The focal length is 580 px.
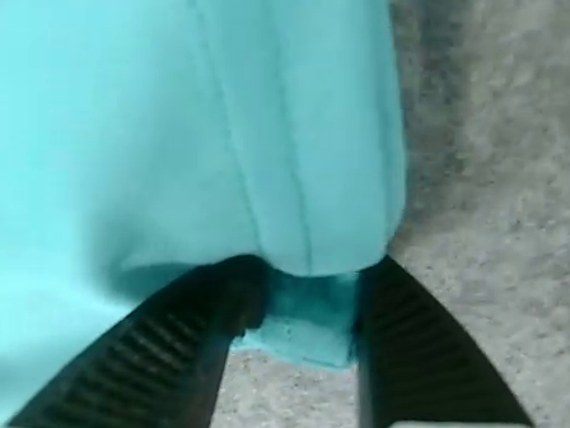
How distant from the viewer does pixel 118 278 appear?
12.4cm

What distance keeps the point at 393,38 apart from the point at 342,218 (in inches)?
1.38

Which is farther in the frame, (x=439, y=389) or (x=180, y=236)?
(x=180, y=236)

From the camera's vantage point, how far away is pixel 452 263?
4.98 inches

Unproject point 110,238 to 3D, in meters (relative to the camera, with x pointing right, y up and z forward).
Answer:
(-0.036, -0.005, 0.118)

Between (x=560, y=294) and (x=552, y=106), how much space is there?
0.169 feet

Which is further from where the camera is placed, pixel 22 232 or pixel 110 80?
pixel 22 232

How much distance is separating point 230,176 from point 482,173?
0.048 m

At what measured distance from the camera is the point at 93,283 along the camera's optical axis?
0.125 m

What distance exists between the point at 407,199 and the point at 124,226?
57 millimetres

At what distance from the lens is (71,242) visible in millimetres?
119

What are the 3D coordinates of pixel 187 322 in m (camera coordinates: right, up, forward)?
(-0.018, -0.020, 0.106)

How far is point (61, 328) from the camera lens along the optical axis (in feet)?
0.445

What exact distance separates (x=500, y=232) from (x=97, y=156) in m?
0.082

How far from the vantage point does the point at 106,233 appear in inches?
4.61

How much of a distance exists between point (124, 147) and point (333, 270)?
1.91 inches

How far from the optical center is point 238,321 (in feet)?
0.382

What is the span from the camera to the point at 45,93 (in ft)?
0.322

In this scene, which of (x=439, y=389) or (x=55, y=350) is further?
(x=55, y=350)

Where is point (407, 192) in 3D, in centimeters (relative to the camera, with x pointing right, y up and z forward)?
(2.4, 0.4, 11.4)

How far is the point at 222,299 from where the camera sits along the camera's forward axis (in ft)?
0.371

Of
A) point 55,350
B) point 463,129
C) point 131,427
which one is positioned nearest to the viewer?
point 131,427

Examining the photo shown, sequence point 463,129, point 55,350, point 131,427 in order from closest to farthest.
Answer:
point 131,427 → point 463,129 → point 55,350
